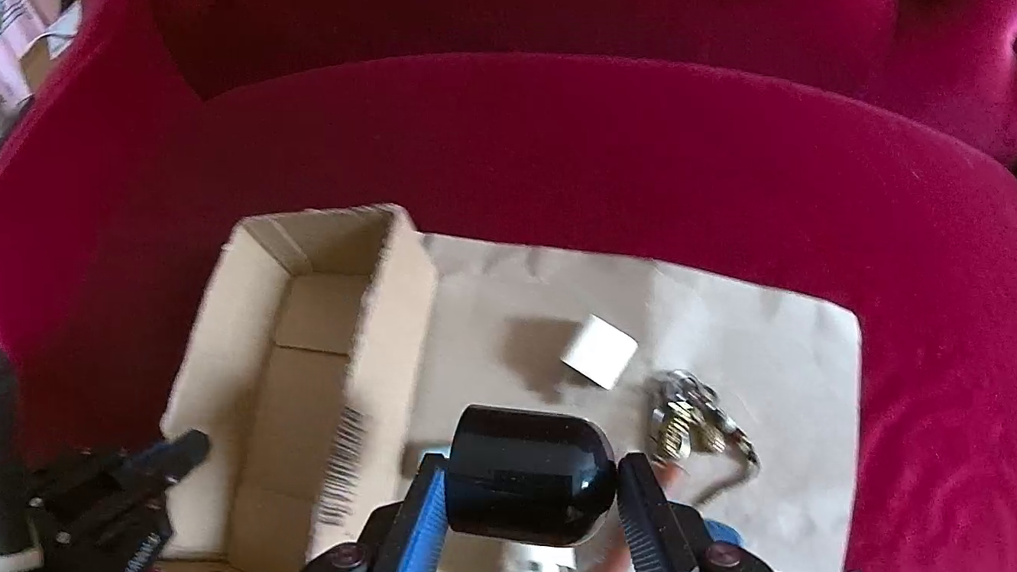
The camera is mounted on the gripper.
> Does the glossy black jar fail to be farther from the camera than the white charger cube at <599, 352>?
yes
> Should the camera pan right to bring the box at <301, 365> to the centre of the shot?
no
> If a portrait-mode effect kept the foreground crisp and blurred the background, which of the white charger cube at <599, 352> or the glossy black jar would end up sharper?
the glossy black jar
